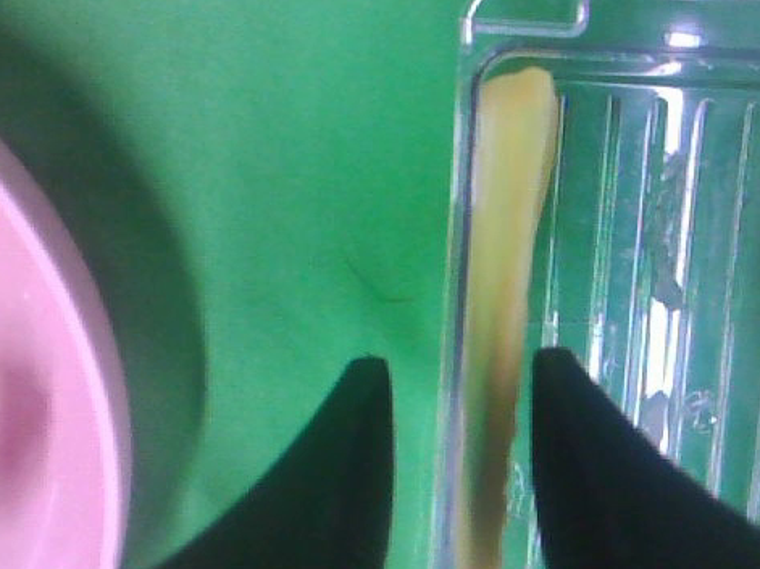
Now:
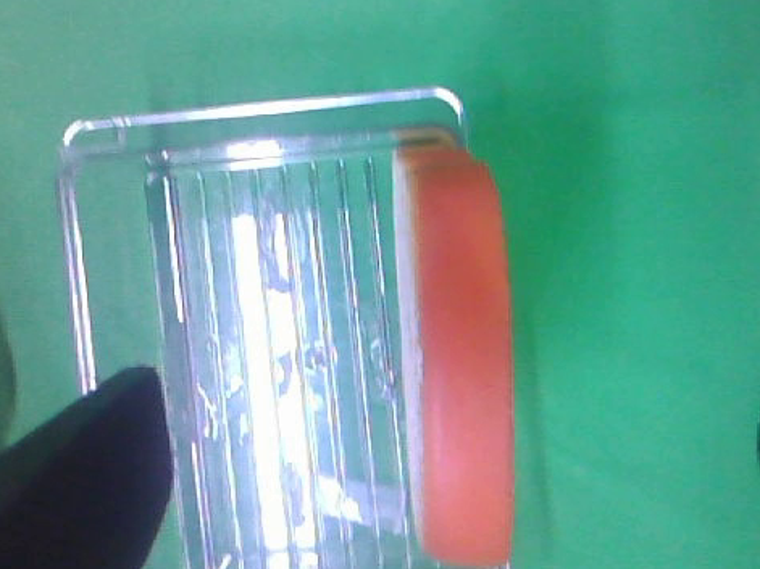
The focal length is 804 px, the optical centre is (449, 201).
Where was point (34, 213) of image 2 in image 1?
[284, 122]
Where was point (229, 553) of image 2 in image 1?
out of view
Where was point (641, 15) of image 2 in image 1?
out of view
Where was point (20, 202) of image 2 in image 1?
[261, 99]
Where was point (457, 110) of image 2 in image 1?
out of view
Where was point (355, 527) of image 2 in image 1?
out of view
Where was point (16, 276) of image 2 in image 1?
[237, 222]
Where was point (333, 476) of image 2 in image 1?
out of view
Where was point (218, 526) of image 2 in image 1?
out of view
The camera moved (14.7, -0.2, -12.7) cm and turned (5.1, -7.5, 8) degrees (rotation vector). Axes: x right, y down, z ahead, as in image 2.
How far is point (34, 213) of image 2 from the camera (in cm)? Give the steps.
Same point in image 1: (284, 122)
Lens distortion: small
With the camera's turn undone = (284, 122) rotated by (-5.1, 7.5, -8) degrees = (387, 210)
Disparity in x = 387 − 34 = 353 px
Pixels from centre = 387 − 449 = -62 px
Depth = (focal length × move right − pixels from centre × move ahead) ÷ disparity = (804 × 14.7 − (-62) × (-12.7)) ÷ 353 = (11818.8 − 787.4) ÷ 353 = 11031.4 ÷ 353 = 31.3 cm
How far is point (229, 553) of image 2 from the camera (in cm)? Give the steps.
Same point in image 1: out of view, so can't triangulate
Depth by eye ≈ 31.8 cm
